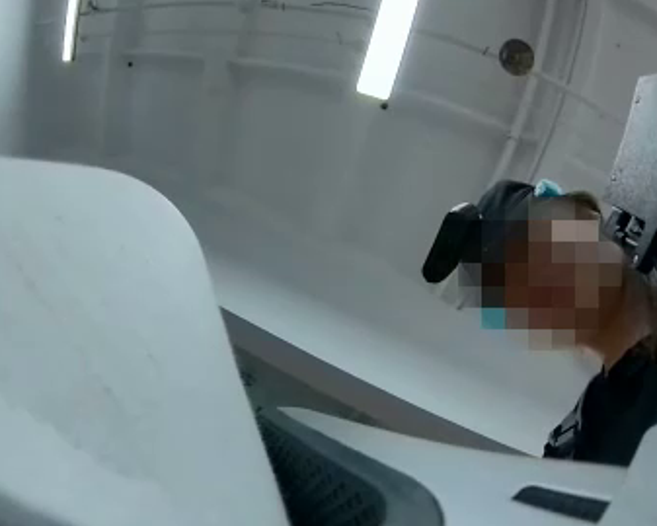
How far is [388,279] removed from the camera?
236.3 cm

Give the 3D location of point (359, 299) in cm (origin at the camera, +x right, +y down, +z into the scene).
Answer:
(21.4, 24.5, 202.3)

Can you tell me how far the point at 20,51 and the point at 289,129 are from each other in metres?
3.636

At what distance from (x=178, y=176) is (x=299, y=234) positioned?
60.98 inches

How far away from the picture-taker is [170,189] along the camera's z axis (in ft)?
8.558

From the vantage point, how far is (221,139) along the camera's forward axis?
261.3cm

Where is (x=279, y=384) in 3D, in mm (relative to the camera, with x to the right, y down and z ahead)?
(-431, 1161, 2643)

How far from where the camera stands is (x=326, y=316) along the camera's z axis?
1742 mm

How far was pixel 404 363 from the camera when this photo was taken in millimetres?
1606

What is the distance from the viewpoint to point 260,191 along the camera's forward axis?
8.891 feet

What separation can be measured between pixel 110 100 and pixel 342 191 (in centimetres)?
293.9

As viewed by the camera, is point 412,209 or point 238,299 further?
point 412,209

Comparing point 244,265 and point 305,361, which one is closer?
point 305,361

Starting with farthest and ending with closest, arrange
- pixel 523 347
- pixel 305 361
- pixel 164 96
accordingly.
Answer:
pixel 164 96
pixel 523 347
pixel 305 361

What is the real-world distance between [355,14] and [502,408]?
94.78 inches

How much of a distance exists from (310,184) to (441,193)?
1084 millimetres

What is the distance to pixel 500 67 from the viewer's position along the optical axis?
1.818m

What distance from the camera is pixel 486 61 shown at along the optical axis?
183.6cm

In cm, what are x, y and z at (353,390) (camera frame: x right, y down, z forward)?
(14.1, 63.1, 141.8)

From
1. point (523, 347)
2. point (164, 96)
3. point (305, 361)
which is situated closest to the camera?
point (305, 361)

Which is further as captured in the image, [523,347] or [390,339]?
[523,347]

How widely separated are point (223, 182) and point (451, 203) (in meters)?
2.098

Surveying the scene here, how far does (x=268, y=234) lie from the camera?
2.402 m
